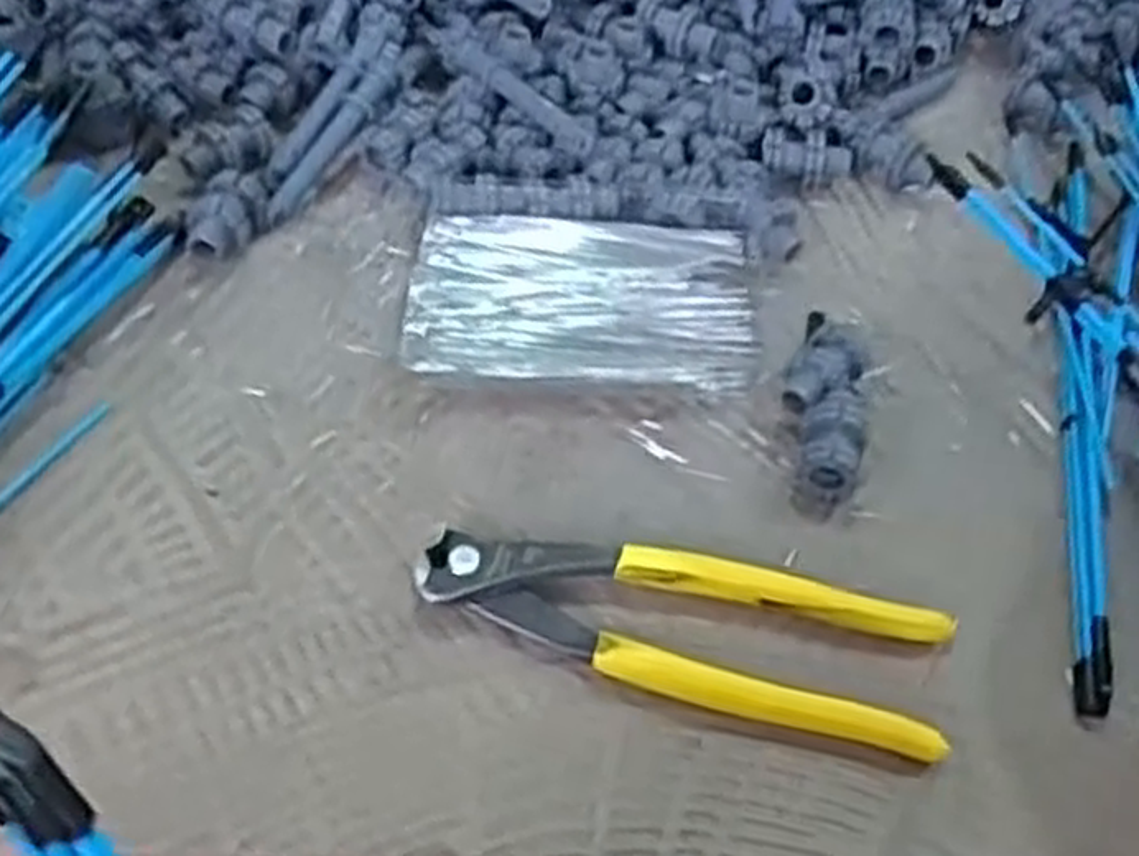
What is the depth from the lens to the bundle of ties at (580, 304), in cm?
46.5
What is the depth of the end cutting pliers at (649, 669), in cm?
37.6
